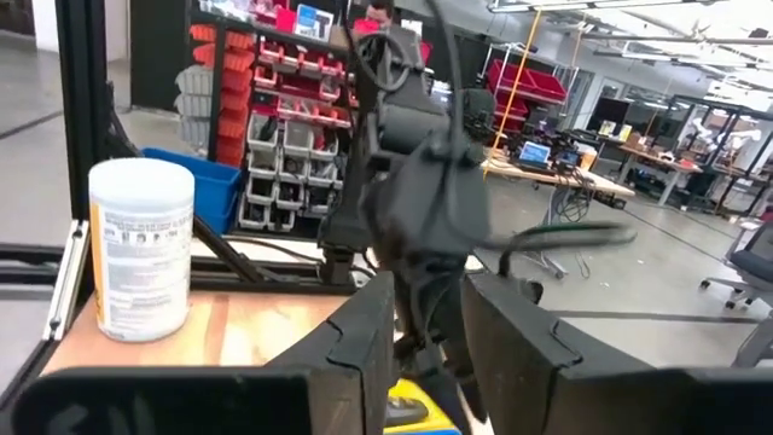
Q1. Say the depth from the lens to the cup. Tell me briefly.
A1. The cup lies at roughly 17.4 inches from the camera.

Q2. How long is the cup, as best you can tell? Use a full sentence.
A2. The estimate for the length of the cup is 9.1 inches.

